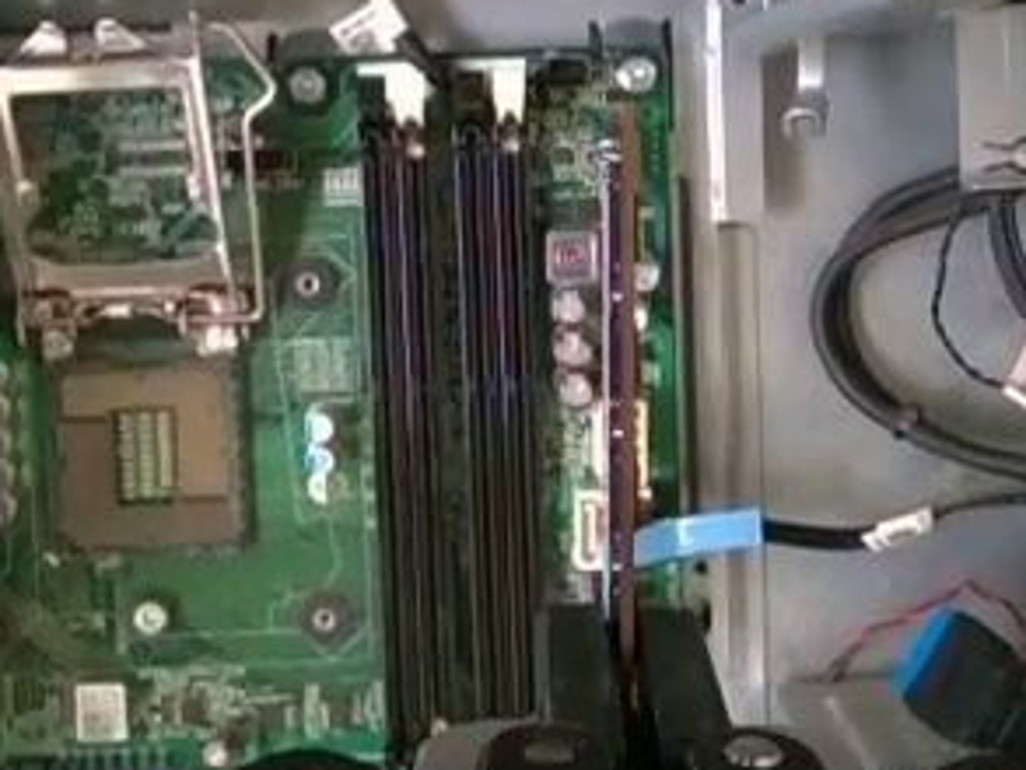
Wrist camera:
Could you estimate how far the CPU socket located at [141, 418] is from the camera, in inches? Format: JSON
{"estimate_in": 11.9}

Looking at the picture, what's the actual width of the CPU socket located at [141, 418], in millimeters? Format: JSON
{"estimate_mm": 40}

